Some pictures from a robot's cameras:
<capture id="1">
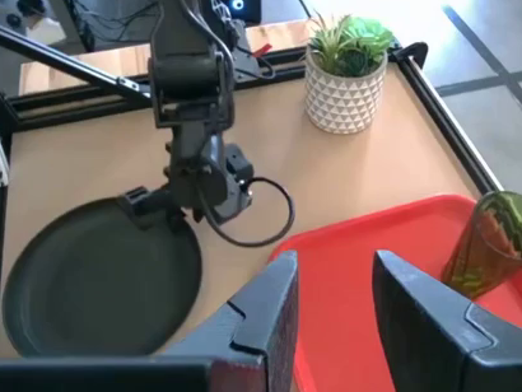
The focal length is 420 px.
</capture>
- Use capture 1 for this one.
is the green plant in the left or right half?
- right
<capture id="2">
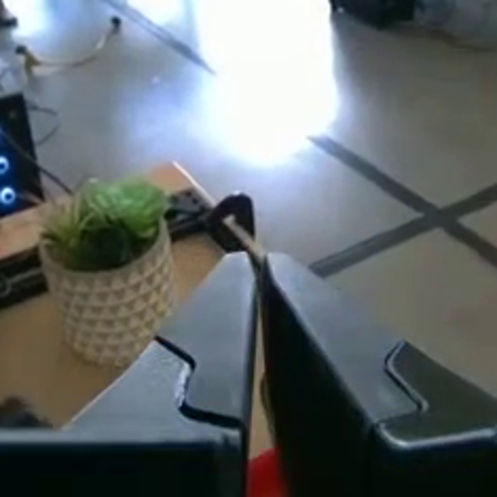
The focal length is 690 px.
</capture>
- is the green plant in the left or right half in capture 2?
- left
